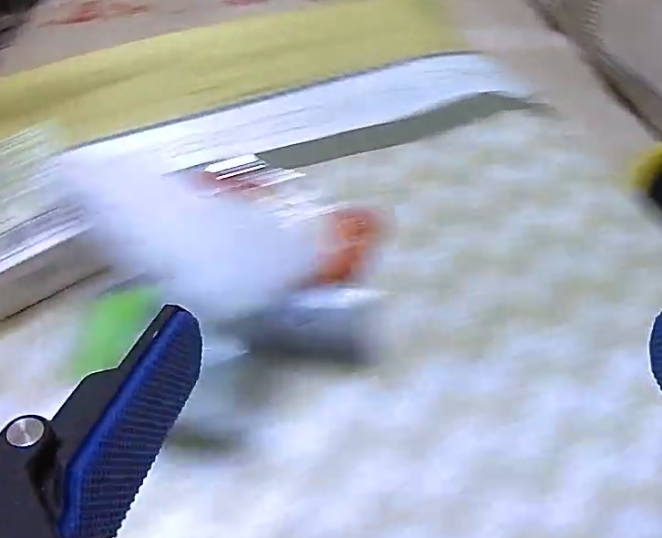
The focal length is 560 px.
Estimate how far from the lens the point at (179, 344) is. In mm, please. Depth: 110 mm.
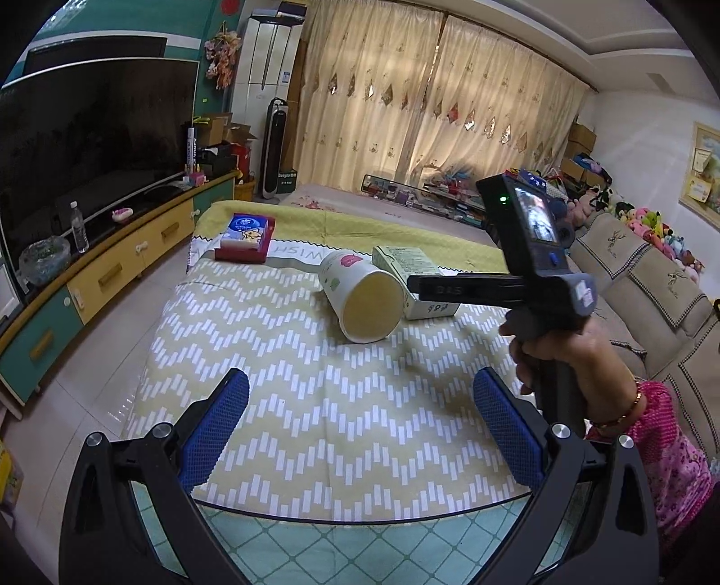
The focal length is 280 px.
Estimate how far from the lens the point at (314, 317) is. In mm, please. Depth: 282 mm.
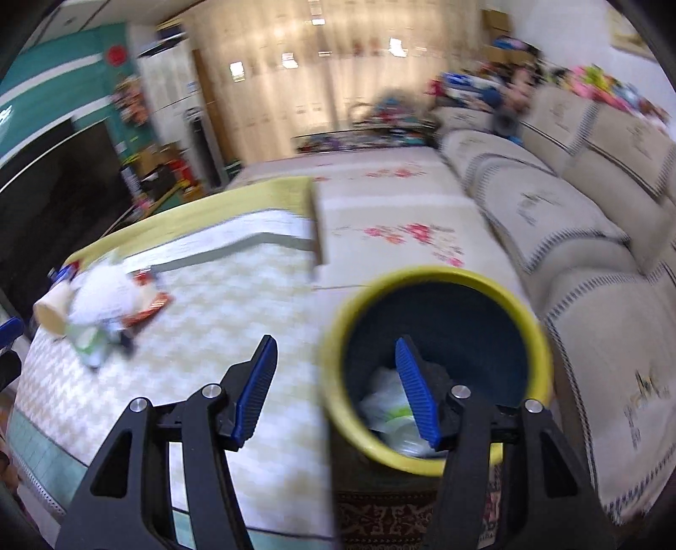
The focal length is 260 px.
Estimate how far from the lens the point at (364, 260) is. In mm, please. Depth: 1046 mm.
